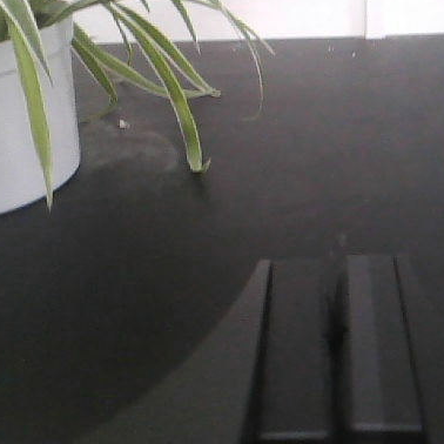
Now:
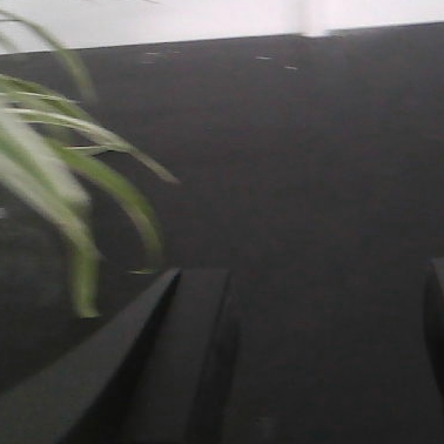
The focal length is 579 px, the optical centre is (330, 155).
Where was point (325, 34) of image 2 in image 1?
[384, 37]
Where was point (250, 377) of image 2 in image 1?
[327, 211]
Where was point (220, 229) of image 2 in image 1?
[300, 138]
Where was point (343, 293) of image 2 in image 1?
[400, 173]
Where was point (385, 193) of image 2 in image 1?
[435, 124]
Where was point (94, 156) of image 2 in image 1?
[198, 98]
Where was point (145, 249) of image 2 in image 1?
[241, 146]
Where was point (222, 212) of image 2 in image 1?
[301, 130]
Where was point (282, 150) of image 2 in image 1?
[349, 100]
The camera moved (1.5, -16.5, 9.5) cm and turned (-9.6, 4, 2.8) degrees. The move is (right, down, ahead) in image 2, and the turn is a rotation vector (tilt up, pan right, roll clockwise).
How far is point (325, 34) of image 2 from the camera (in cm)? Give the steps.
Match in image 1: (384, 37)
Lens distortion: small
Corrected for the turn = (384, 37) rotated by (9.6, -4, -2.8) degrees = (337, -70)
Disparity in y = -70 - 34 = -104 px
Pixels from centre = -70 - 155 = -225 px
Depth = (focal length × move down - pixels from centre × move ahead) / disparity = (579 × (-16.5) - (-225) × 9.5) / (-104) = (-9553.5 - (-2137.5)) / (-104) = -7416 / (-104) = 71.3 cm
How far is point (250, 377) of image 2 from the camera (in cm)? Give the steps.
Match in image 1: (327, 211)
Lens distortion: small
Corrected for the turn = (327, 211) rotated by (9.6, -4, -2.8) degrees = (287, 115)
Disparity in y = 115 - 377 = -262 px
Pixels from centre = 115 - 155 = -40 px
Depth = (focal length × move down - pixels from centre × move ahead) / disparity = (579 × (-16.5) - (-40) × 9.5) / (-262) = (-9553.5 - (-380)) / (-262) = -9173.5 / (-262) = 35.0 cm
